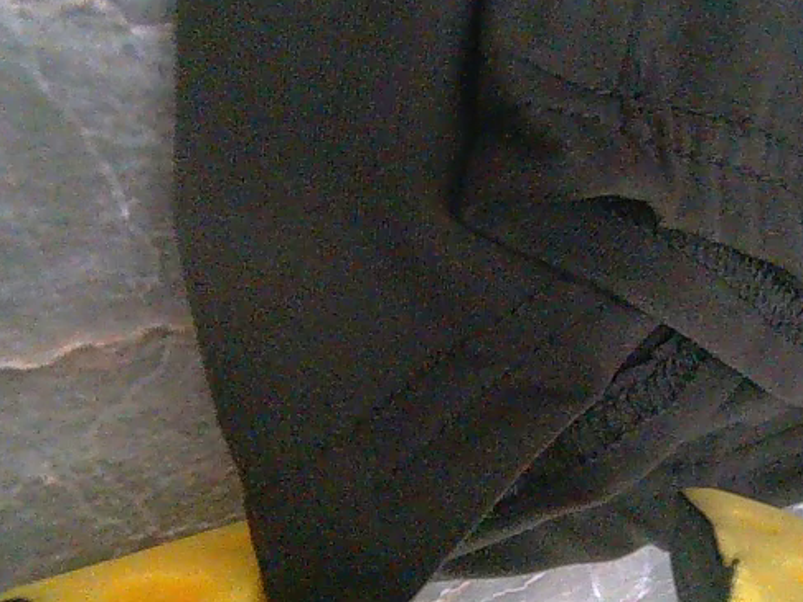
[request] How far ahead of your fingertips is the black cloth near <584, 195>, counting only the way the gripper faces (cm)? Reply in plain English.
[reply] Close to 1.4 centimeters.
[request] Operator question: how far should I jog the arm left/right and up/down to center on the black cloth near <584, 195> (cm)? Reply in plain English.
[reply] 1.2 centimeters to the right and 4.5 centimeters up, roughly.
